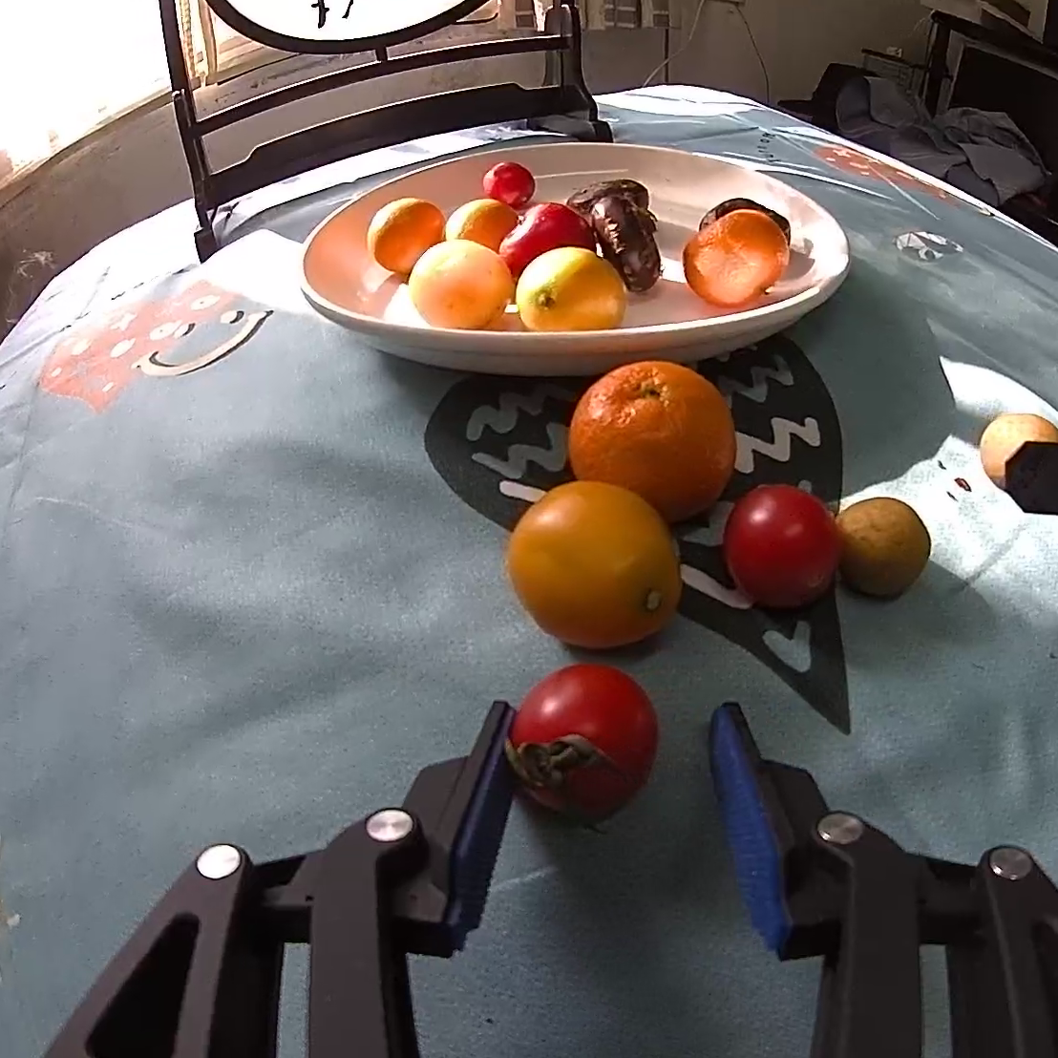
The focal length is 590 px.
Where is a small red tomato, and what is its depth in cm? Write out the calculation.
Pixel: (780, 532)
Opposite edges: (782, 485), (782, 608)
Span in the image = 608 - 485 = 123 px
Actual span ≈ 3.0 cm
Depth = focal length · actual span / span in the image = 590 · 3.0 / 123 = 14.4 cm
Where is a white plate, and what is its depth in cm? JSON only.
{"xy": [328, 273], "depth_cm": 21.7}
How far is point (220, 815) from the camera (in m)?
0.110
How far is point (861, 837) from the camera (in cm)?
7.2
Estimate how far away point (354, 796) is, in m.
0.117
